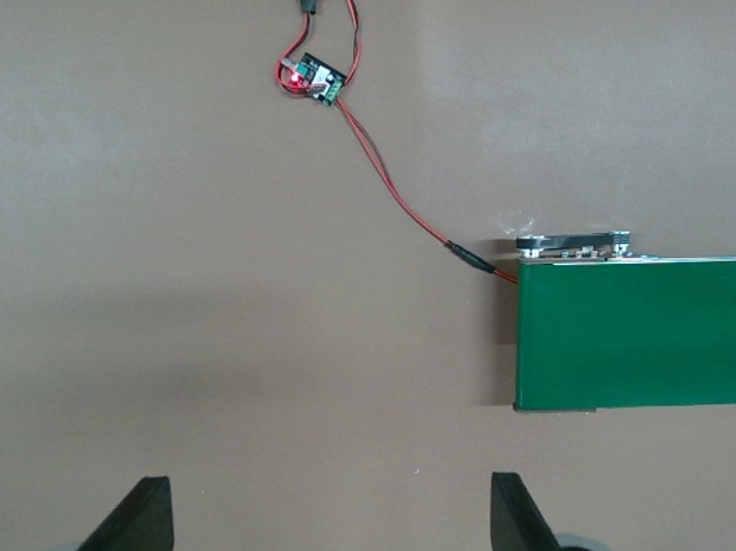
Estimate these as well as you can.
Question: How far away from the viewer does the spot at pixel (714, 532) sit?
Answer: ~64.4 cm

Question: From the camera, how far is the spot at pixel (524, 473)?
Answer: ~63.0 cm

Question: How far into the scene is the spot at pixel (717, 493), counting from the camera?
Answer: ~63.6 cm

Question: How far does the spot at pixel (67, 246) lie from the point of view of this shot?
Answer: ~58.3 cm

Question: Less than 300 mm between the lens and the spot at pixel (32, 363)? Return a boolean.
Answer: false

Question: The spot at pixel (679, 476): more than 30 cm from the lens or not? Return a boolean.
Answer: true

